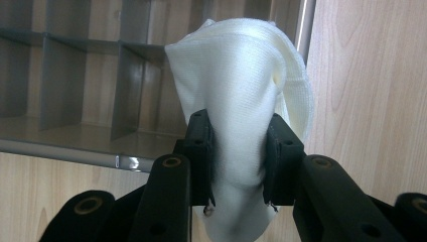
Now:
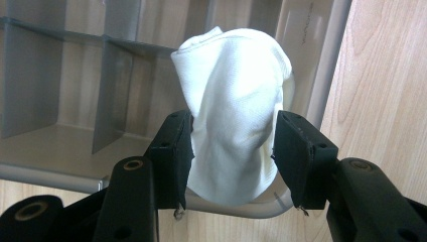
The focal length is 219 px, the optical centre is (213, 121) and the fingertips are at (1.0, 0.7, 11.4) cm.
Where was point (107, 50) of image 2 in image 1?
[122, 54]
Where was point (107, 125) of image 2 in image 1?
[122, 121]
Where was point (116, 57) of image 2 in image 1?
[130, 61]
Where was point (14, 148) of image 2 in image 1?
[48, 136]
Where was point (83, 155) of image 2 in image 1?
[102, 147]
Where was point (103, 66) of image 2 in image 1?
[119, 68]
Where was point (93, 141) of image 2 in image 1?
[110, 136]
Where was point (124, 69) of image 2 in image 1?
[137, 72]
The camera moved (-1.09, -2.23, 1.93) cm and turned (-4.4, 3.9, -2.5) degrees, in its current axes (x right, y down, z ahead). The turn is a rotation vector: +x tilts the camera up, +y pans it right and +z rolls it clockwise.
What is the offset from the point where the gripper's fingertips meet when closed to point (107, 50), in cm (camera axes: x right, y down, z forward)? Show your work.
Match in image 1: (122, 54)
Lens distortion: small
Corrected for the turn = (122, 54) rotated by (4.4, -3.9, 2.5) degrees = (105, 28)
Shift in y = 28 − 50 = -22 px
Pixels from centre = 28 − 121 = -93 px
Depth = (focal length × move down − pixels from centre × move ahead) ÷ shift = (219 × (-2.23) − (-93) × 1.93) ÷ (-22) = (-488.37 − (-179.49)) ÷ (-22) = -308.88 ÷ (-22) = 14.0 cm
Right of the camera = (x − centre x) × depth ÷ focal length = (107 − 213) × 14.0 ÷ 219 = -6.8 cm
Down from the camera = (y − centre y) × depth ÷ focal length = (50 − 121) × 14.0 ÷ 219 = -4.5 cm
Offset = (right, down, depth) − fingertips = (-6.8, -4.5, 14.0) − (1.0, 0.7, 11.4) = (-7.8, -5.2, 2.6) cm
Between the fingers? no
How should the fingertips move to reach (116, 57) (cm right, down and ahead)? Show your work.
Match in image 1: (130, 61)
Lens distortion: small
Corrected for the turn = (130, 61) rotated by (4.4, -3.9, 2.5) degrees = (113, 36)
Shift in y = 36 − 57 = -21 px
Pixels from centre = 36 − 121 = -85 px
Depth = (focal length × move down − pixels from centre × move ahead) ÷ shift = (219 × (-2.23) − (-85) × 1.93) ÷ (-21) = (-488.37 − (-164.05)) ÷ (-21) = -324.32 ÷ (-21) = 15.4 cm
Right of the camera = (x − centre x) × depth ÷ focal length = (116 − 213) × 15.4 ÷ 219 = -6.8 cm
Down from the camera = (y − centre y) × depth ÷ focal length = (57 − 121) × 15.4 ÷ 219 = -4.5 cm
Offset = (right, down, depth) − fingertips = (-6.8, -4.5, 15.4) − (1.0, 0.7, 11.4) = (-7.8, -5.2, 4.0) cm
Between the fingers? no
